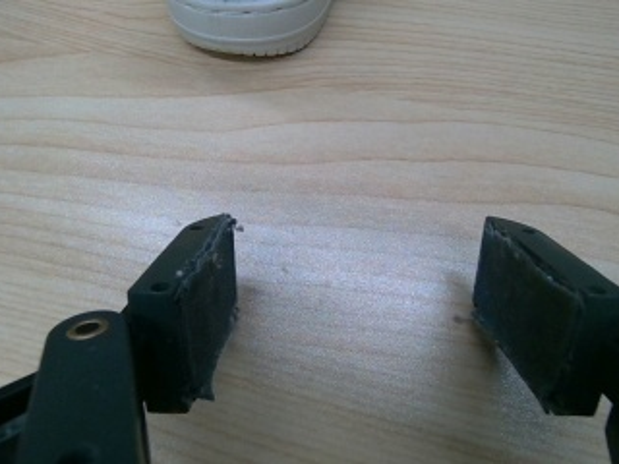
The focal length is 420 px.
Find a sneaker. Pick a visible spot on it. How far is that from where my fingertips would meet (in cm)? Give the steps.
Where the fingertips would meet: at (355, 256), depth ≈ 11.2 cm
Sneaker: at (262, 28), depth ≈ 13.8 cm
Ahead = object depth − fingertip depth = 13.8 − 11.2 = 2.6 cm
Right of the fingertips ≈ -2.9 cm
Down from the fingertips ≈ -7.4 cm
Total distance = √(ahead² + right² + down²) = √(2.6² + (-2.9)² + (-7.4)²) = 8.4 cm
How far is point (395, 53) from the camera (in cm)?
15.3
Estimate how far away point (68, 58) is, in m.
0.150
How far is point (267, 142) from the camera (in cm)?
13.2
